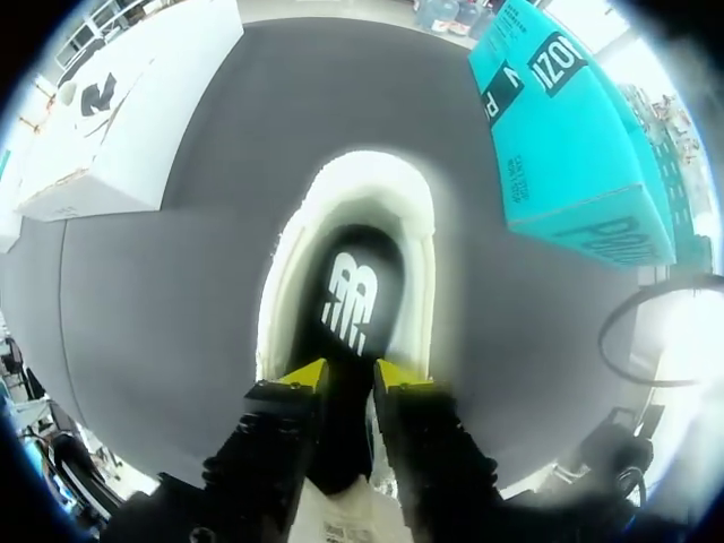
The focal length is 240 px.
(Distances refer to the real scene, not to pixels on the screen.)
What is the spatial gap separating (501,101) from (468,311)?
23.2 cm

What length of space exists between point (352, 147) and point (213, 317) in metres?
0.186

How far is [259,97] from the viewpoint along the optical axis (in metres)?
0.180

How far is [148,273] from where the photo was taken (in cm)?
16.2

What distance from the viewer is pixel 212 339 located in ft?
0.551

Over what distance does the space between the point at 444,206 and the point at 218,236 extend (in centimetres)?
19.4

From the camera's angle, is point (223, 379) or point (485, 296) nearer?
point (223, 379)

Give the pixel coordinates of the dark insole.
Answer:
(352, 296)

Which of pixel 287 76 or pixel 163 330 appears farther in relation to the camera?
pixel 287 76

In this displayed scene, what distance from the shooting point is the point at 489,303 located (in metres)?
0.198

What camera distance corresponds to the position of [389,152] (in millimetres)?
192

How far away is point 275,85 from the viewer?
182 millimetres

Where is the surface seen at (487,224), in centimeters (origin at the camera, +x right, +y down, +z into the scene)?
(12.7, -4.6, 20.1)

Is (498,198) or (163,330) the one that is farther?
(498,198)

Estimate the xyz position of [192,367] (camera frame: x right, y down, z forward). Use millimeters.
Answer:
(-143, 83, 164)

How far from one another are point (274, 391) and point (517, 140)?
0.890 feet

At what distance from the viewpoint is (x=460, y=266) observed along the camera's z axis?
19.5 centimetres

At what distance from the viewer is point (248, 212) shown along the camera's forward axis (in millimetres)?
176
